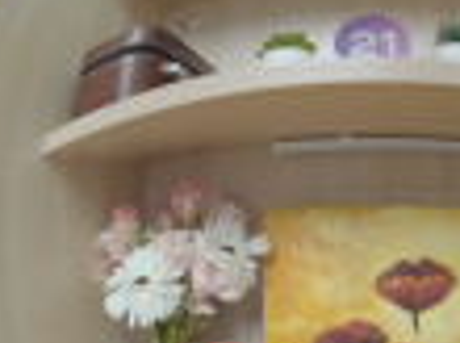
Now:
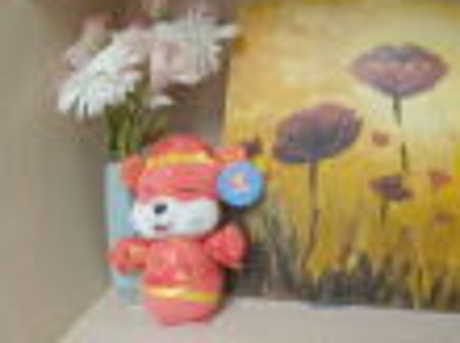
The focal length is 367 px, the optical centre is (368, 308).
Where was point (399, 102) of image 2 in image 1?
[417, 316]
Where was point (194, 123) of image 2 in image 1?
[232, 322]
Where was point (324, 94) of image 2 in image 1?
[352, 311]
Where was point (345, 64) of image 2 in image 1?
[368, 282]
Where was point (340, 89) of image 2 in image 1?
[366, 307]
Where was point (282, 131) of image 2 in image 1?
out of view
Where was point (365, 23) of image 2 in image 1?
[383, 238]
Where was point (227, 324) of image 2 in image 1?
out of view
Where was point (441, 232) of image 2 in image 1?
out of view
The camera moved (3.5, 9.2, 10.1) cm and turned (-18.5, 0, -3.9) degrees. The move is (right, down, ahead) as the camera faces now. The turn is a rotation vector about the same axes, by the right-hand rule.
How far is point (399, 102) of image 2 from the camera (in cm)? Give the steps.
In image 1: (417, 316)
Lens distortion: too large to triangulate
Depth by eye ≈ 36.9 cm
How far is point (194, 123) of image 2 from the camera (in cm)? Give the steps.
In image 1: (232, 322)
Lens distortion: too large to triangulate
Depth by eye ≈ 42.1 cm
